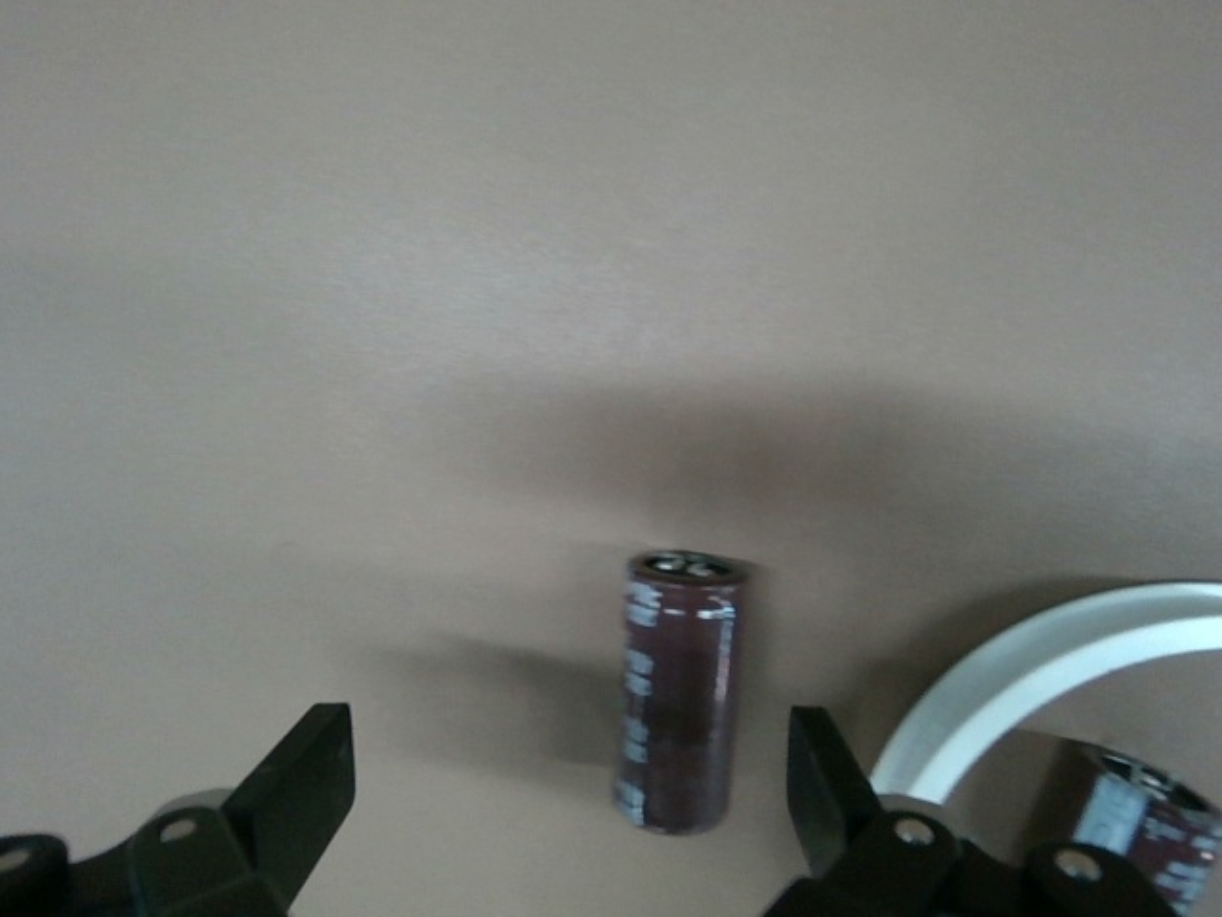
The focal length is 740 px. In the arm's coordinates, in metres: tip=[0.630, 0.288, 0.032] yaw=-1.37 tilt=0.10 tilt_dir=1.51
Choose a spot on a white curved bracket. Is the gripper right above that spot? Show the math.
White curved bracket: pixel (1096, 635)
Going straight down, the gripper lands at: (593, 686)
Error right in the image ≈ 0.119 m
Error up in the image ≈ 0.021 m
Image right, in the arm's axes = (cos(yaw), sin(yaw)) = (cos(-1.37), sin(-1.37)) = (0.199, -0.980)
Image up, in the arm's axes = (-sin(yaw), cos(yaw)) = (0.980, 0.199)
Move = error right × image right + error up × image up = 0.119 × (0.199, -0.980) + 0.021 × (0.980, 0.199) = (0.044, -0.112) m
New position = tip + move = (0.630, 0.288) + (0.044, -0.112) = (0.674, 0.176) m
Distance to move = √(0.044² + (-0.112)²) = 0.120 m
Lined up (within 0.02 m)? 0.120 ≥ 0.02, so no
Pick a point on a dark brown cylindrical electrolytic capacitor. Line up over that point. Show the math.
Dark brown cylindrical electrolytic capacitor: pixel (684, 593)
Going straight down, the gripper lands at: (593, 686)
Error right in the image ≈ 0.026 m
Error up in the image ≈ 0.032 m
Image right, in the arm's axes = (cos(yaw), sin(yaw)) = (cos(-1.37), sin(-1.37)) = (0.199, -0.980)
Image up, in the arm's axes = (-sin(yaw), cos(yaw)) = (0.980, 0.199)
Move = error right × image right + error up × image up = 0.026 × (0.199, -0.980) + 0.032 × (0.980, 0.199) = (0.037, -0.019) m
New position = tip + move = (0.630, 0.288) + (0.037, -0.019) = (0.667, 0.269) m
Distance to move = √(0.037² + (-0.019)²) = 0.042 m
Lined up before the move (within 0.02 m)? 0.042 ≥ 0.02, so no
